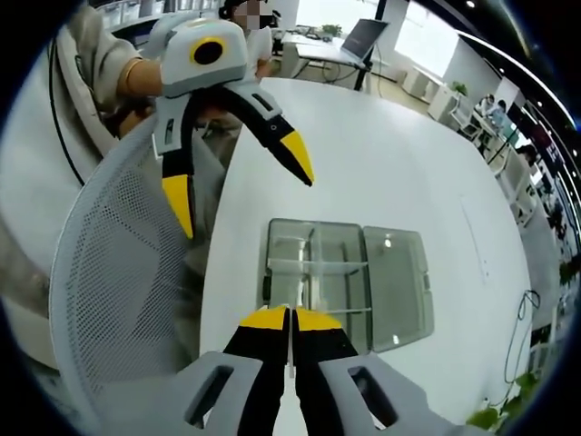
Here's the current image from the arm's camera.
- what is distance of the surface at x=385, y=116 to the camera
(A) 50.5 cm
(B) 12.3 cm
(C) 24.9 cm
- A
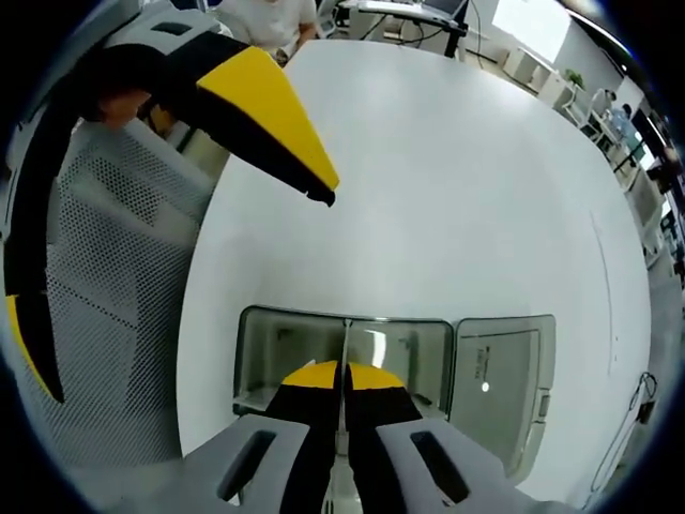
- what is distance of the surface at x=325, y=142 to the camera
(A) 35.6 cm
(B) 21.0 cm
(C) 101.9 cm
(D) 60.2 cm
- B
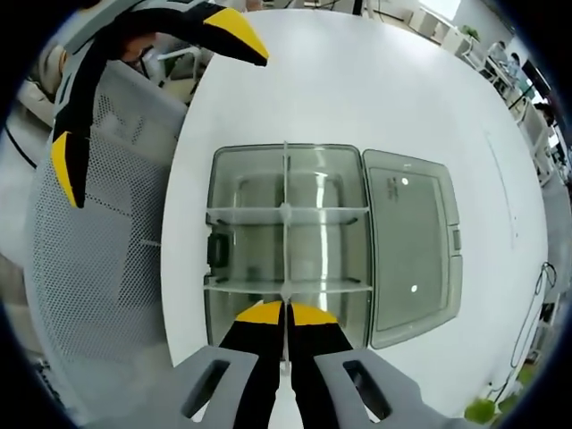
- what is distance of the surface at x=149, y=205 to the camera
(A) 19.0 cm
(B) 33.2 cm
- A
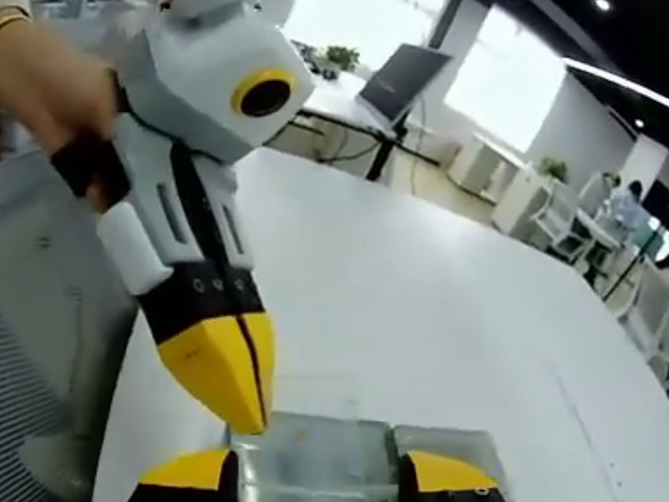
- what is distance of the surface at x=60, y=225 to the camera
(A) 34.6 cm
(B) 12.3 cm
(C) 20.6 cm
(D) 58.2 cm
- C
